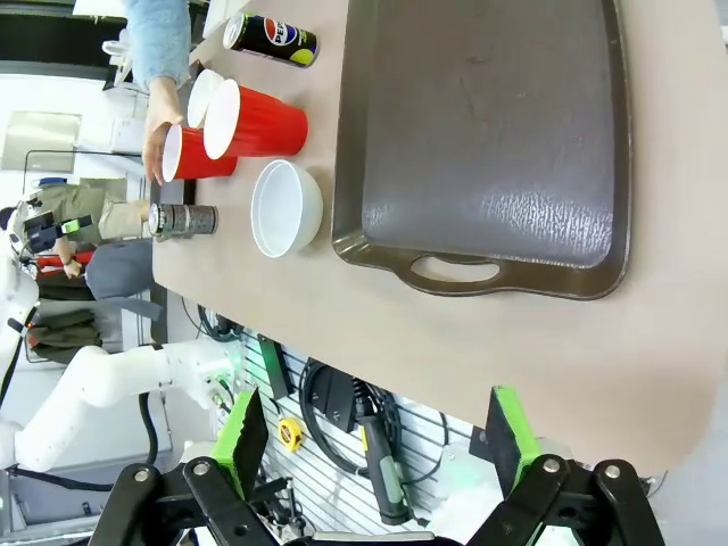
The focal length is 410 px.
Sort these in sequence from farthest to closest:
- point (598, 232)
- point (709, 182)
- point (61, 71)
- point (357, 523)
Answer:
point (61, 71), point (357, 523), point (598, 232), point (709, 182)

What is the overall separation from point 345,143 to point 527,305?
24.1 cm

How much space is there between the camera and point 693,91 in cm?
19.2

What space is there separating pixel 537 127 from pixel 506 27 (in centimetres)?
9.7

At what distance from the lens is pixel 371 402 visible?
599 mm

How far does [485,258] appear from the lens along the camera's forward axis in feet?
1.05

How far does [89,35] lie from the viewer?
2.46 metres

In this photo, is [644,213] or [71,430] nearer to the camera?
[644,213]

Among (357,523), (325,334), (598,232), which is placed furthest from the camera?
(357,523)

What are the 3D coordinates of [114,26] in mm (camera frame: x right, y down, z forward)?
(-2210, -2213, 2586)

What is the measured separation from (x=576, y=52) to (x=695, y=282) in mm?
185

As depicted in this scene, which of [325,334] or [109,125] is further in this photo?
[109,125]

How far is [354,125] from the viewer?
0.41 meters

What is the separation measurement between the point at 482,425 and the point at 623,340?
0.469 ft

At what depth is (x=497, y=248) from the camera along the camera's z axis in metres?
0.31

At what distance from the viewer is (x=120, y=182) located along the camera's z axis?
123.03 inches

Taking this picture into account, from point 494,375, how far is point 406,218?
0.16 meters

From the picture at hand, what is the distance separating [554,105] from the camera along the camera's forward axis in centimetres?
26.8

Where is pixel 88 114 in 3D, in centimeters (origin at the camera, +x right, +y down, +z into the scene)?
(-240.3, -143.5, 274.0)

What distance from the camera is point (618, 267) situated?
0.23 m

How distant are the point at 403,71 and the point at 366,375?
0.32m

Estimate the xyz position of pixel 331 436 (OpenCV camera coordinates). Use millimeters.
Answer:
(-69, 279, 711)

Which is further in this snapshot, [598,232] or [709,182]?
[598,232]
